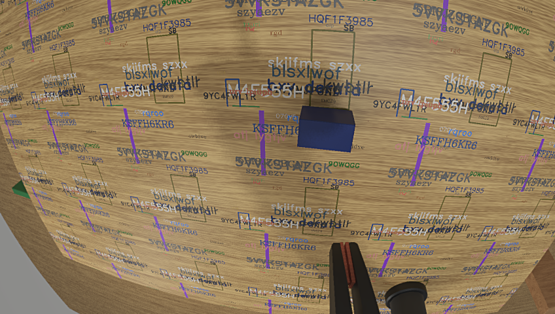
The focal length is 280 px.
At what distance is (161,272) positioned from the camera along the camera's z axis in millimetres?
588

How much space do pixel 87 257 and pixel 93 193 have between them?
0.314m

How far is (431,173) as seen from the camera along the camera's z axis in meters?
0.355

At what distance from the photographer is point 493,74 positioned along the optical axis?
0.892 ft

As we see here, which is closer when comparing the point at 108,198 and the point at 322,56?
the point at 322,56

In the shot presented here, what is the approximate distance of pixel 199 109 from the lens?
0.364 meters

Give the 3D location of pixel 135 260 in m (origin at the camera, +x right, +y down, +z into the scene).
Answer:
(-0.340, 0.249, 0.587)

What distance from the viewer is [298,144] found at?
1.037ft

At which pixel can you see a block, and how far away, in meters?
(326,129), 0.301 meters

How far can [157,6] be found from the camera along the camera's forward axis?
29.9cm

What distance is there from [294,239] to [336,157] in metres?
0.170

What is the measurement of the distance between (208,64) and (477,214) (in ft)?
1.533

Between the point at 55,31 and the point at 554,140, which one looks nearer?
the point at 554,140

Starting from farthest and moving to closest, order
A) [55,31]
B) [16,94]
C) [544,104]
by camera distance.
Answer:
[16,94]
[55,31]
[544,104]

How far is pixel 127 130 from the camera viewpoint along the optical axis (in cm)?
40.0

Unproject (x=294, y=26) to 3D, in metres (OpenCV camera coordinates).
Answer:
(0.019, -0.147, 0.293)

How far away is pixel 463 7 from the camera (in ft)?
0.796

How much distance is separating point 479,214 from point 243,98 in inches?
16.23
